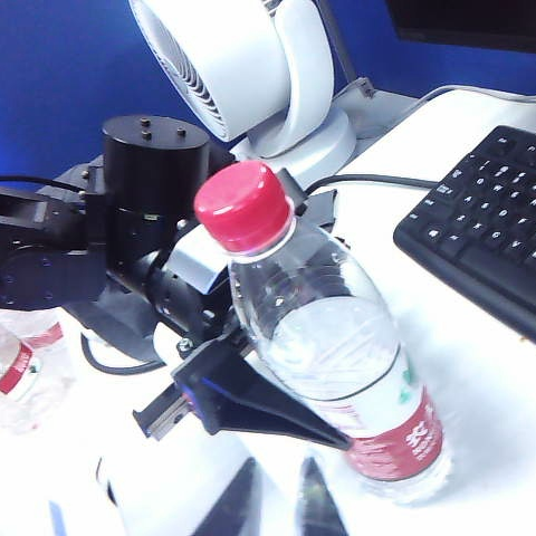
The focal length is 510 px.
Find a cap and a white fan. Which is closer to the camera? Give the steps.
Cap: pixel (242, 206), depth: about 16.6 cm
White fan: pixel (249, 61), depth: about 55.1 cm
Compare the depths: 16.6 < 55.1
Closer: cap
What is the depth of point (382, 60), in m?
0.77
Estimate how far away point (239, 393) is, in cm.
24.1
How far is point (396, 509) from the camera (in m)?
0.31
